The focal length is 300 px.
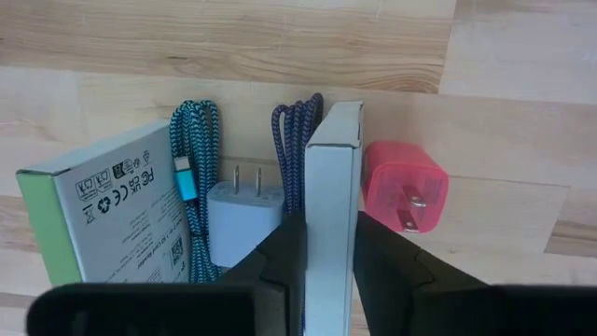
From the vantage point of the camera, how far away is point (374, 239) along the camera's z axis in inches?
3.20

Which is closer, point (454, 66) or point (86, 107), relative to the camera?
point (454, 66)

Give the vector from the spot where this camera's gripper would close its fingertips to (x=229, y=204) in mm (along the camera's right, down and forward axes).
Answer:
(-48, 0, 52)

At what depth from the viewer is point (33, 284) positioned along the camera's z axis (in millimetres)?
238

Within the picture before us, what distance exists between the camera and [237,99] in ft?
0.55

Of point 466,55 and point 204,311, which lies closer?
point 204,311

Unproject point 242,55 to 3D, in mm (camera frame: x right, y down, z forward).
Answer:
(-30, -61, 159)

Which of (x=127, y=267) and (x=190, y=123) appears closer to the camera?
(x=127, y=267)

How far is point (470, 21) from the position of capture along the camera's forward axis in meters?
0.14

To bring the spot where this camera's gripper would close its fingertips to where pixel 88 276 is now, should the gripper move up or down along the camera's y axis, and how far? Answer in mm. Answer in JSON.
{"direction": "down", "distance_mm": 22}

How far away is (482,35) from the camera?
0.472 ft

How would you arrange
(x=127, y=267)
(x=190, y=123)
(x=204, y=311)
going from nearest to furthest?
1. (x=204, y=311)
2. (x=127, y=267)
3. (x=190, y=123)

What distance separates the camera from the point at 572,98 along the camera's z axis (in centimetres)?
15.0

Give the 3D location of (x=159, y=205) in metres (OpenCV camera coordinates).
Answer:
(-0.074, 0.019, 0.158)

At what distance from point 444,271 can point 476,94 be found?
12.4cm

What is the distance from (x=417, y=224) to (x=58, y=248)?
14.5 cm

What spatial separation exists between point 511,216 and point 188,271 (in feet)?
0.66

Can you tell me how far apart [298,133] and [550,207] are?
0.15 meters

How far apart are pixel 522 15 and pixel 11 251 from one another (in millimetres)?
361

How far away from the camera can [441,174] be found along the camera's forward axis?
129mm

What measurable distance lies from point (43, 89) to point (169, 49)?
8.6 cm

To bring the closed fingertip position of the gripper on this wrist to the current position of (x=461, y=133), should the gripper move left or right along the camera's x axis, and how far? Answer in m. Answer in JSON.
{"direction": "right", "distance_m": 0.076}

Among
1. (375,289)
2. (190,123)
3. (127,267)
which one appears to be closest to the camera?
(375,289)

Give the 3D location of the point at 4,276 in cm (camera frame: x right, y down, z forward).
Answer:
(-23.4, 8.5, 23.8)

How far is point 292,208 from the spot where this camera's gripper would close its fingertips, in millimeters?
59

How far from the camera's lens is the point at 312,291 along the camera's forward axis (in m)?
0.10

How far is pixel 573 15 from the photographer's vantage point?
13.8 centimetres
